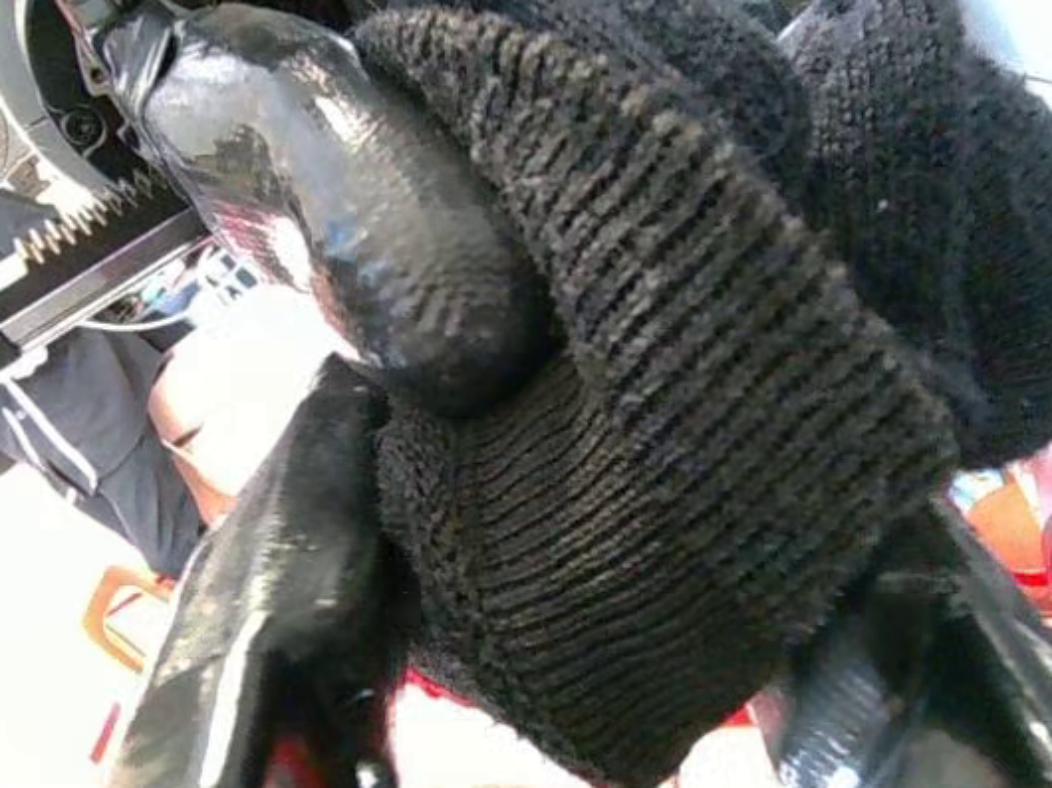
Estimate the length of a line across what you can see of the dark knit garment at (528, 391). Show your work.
Physical size: about 3.7 cm
Edge pixels: (394, 535), (748, 157)
Apparent size = sqrt((748 - 394)^2 + (535 - 157)^2) = 518 px
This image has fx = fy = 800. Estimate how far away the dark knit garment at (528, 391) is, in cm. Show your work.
Distance = focal length * physical size / apparent size = 800 * 3.7 / 518 = 5.7 cm
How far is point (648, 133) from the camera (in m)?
0.053
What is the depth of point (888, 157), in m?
0.059
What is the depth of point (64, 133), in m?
0.130
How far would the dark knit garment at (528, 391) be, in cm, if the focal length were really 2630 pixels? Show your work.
Distance = focal length * physical size / apparent size = 2630 * 3.7 / 518 = 18.8 cm
